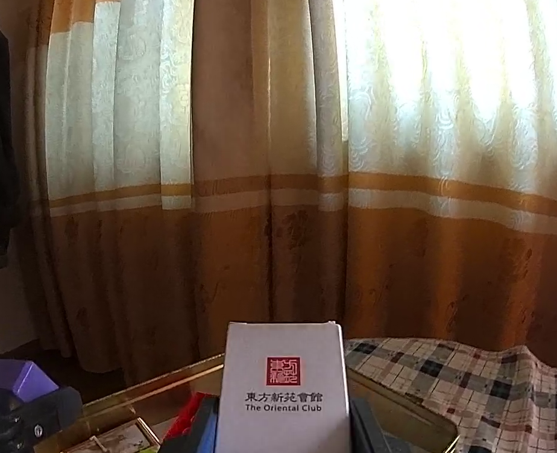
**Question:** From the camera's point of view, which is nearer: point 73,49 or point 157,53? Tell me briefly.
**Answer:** Point 157,53 is closer to the camera.

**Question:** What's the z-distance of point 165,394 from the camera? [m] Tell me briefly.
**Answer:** Depth: 0.264 m.

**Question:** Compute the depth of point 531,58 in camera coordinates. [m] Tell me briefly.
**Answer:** Roughly 0.479 m.

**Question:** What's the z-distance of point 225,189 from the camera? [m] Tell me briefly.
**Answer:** Approximately 0.741 m.

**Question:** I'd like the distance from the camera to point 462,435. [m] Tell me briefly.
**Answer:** Point 462,435 sits about 0.251 m away.

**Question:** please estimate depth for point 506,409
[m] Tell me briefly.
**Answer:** Somewhere near 0.275 m.

